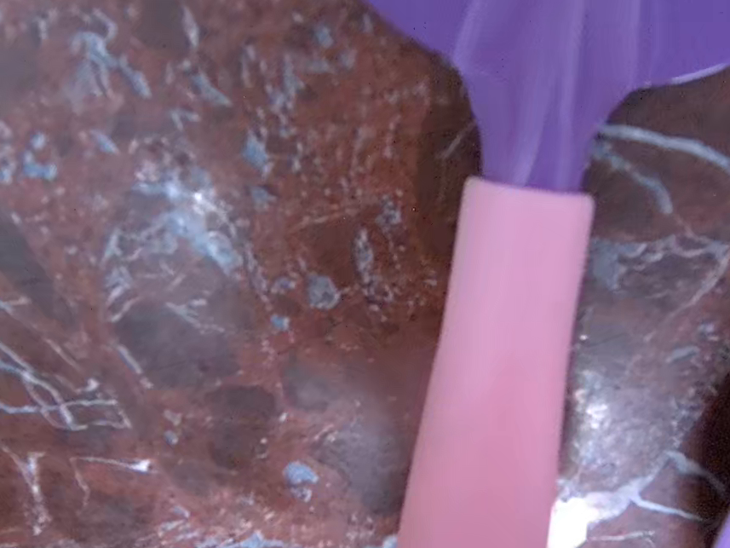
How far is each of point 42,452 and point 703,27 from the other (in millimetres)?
125

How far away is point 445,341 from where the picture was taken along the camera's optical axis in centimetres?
7.8

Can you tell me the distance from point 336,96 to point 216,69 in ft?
0.05

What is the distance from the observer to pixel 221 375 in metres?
0.10

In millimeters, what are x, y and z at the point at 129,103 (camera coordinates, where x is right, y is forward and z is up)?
(-31, 84, 21)

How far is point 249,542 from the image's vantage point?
0.12 metres

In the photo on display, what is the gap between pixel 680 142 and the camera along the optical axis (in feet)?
0.26

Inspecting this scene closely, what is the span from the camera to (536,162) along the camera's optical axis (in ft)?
0.24

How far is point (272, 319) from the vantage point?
96 millimetres

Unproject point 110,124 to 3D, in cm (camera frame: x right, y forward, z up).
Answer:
(-3.5, 8.6, 1.9)

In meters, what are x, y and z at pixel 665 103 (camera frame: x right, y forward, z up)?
(0.042, 0.076, 0.022)

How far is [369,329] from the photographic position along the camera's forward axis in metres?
0.10

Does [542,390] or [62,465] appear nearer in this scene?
[542,390]

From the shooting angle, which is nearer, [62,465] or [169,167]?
[169,167]

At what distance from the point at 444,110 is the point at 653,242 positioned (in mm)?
37

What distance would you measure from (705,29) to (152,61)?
0.233 feet

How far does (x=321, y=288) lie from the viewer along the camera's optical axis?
93 mm

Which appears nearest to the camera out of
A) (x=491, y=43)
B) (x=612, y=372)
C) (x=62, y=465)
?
(x=491, y=43)

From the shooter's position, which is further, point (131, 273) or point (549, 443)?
point (131, 273)

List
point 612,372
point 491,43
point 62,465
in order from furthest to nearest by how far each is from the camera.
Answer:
point 62,465 > point 612,372 > point 491,43

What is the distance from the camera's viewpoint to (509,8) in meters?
0.07

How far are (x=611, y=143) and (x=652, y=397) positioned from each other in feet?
0.14

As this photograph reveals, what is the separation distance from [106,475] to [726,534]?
113 mm
